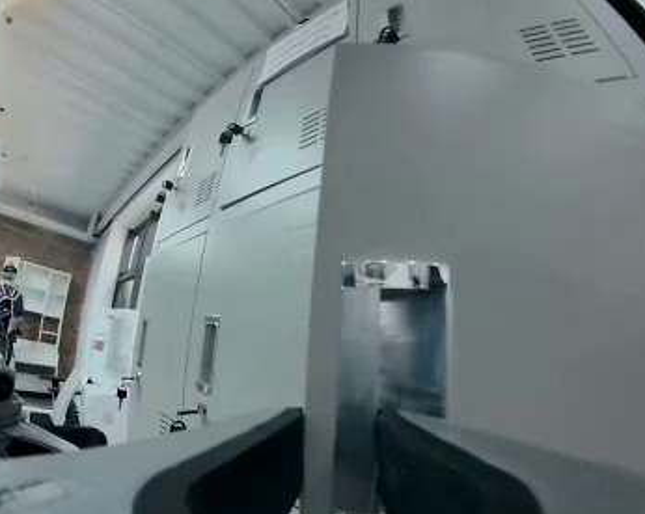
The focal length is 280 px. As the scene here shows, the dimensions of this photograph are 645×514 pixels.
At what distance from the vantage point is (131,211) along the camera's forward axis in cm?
323.9

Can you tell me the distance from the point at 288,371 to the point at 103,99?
110.40 inches

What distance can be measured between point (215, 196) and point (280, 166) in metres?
0.174

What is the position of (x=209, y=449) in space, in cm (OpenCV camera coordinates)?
(-3.2, 5.3, 6.6)

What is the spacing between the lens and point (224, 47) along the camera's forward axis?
5.220 ft

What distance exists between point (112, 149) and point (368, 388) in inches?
138.63

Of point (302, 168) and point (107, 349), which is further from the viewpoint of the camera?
point (107, 349)

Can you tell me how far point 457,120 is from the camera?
13.2cm

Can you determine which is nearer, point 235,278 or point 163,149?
point 235,278

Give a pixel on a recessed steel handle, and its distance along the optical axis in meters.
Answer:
(396, 352), 0.113 meters

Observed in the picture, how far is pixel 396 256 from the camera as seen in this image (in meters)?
0.121

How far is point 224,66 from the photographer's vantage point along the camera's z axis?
5.720 ft

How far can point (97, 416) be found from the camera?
1178 mm

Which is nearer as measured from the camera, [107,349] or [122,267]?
[107,349]

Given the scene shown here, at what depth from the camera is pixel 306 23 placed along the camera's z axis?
524 millimetres

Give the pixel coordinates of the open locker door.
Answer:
(547, 259)

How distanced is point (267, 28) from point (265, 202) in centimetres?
175.9

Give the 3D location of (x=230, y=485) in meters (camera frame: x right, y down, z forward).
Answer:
(-0.025, 0.059, 0.060)

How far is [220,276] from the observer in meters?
0.404
